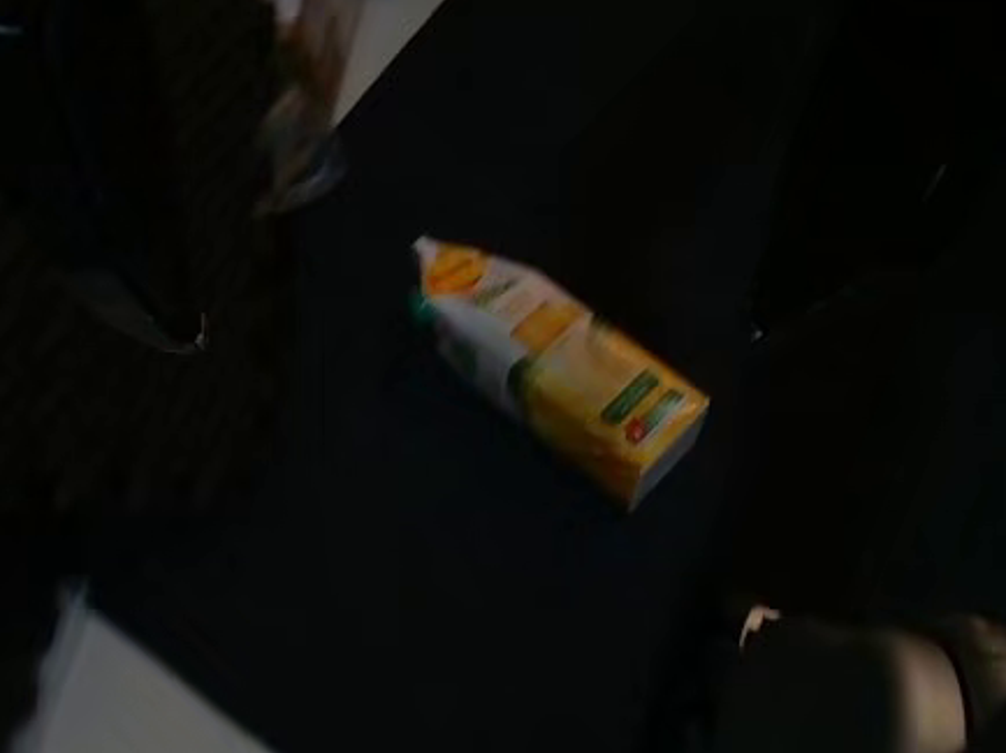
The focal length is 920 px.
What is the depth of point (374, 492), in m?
0.65
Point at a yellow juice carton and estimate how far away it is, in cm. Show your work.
Location: (545, 360)
Edge pixels: (504, 407), (583, 307)
Size in pixels = sqrt((583 - 504)**2 + (407 - 307)**2) = 127 px
Actual size ~ 8.5 cm
Depth = focal length * actual size / size in pixels = 920 * 8.5 / 127 = 61.6 cm
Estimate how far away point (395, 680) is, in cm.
60.2
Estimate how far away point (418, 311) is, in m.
0.66
